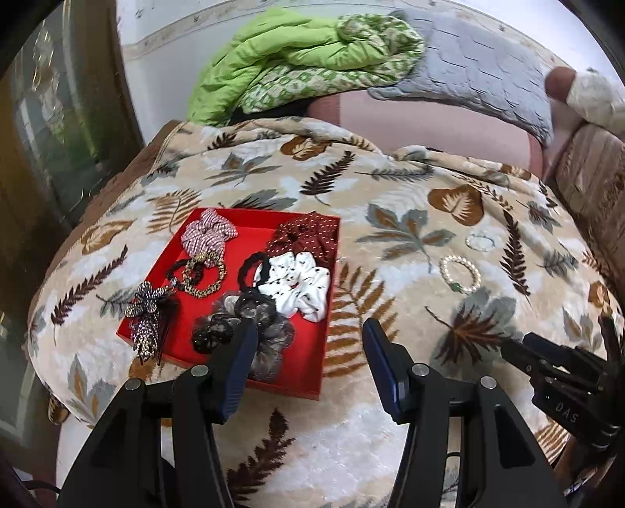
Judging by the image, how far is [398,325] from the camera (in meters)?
0.25

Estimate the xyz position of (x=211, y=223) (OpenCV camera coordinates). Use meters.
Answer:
(-0.144, -0.055, 0.327)

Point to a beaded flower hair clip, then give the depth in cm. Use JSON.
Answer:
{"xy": [147, 313], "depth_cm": 18.8}

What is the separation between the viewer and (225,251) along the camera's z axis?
1.088 ft

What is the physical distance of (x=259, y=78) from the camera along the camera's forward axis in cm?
55.0

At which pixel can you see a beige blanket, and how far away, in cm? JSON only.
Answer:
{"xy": [391, 184], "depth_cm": 44.9}

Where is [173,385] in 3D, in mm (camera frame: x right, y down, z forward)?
(-49, 44, 67)

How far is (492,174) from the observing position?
1.498 ft

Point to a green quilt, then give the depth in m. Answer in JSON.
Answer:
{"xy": [281, 59], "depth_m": 0.523}

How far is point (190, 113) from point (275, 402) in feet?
2.78

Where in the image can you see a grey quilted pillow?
(469,67)

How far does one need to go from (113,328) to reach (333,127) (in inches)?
24.56

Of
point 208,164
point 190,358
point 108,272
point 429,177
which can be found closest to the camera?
point 190,358

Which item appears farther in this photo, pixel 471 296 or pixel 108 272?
pixel 108 272

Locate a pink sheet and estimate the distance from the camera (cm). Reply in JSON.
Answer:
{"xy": [422, 121], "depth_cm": 51.5}

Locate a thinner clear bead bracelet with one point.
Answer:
(481, 241)

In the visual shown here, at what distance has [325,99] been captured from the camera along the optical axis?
54.9cm

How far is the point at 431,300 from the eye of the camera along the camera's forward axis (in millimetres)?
271

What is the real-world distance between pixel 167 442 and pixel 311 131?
0.67 m

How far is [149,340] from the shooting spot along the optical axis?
184 mm

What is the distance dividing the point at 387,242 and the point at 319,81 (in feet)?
1.58

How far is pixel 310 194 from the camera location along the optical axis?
0.43 metres

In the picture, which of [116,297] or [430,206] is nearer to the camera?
[116,297]
